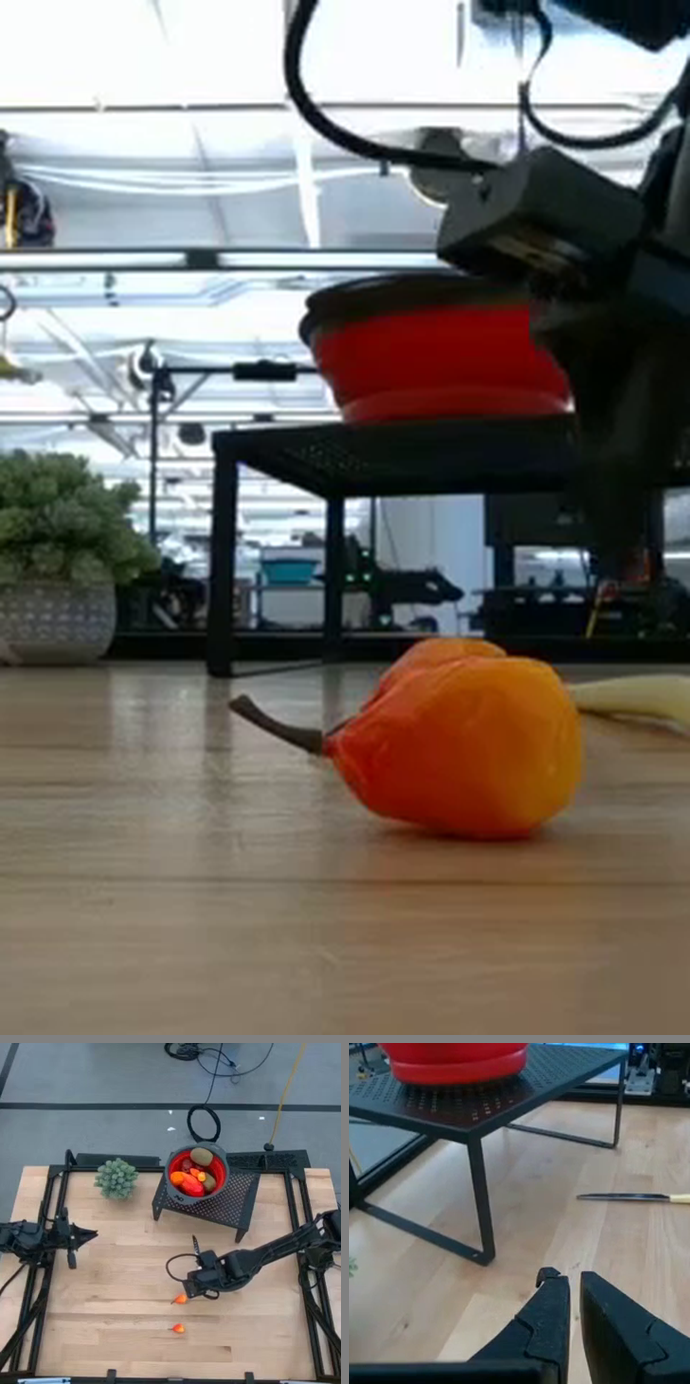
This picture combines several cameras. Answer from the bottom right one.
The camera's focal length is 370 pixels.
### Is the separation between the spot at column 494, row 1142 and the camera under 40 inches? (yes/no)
Yes

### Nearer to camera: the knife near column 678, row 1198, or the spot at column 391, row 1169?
The knife near column 678, row 1198

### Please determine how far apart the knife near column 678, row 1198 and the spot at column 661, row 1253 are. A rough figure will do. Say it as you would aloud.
Four inches

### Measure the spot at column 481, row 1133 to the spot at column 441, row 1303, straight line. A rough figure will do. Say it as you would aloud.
Six inches

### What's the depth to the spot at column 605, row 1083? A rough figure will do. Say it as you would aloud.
Thirty inches

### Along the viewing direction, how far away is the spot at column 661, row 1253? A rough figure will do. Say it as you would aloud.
Fourteen inches

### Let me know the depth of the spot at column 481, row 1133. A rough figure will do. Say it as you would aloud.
Twelve inches

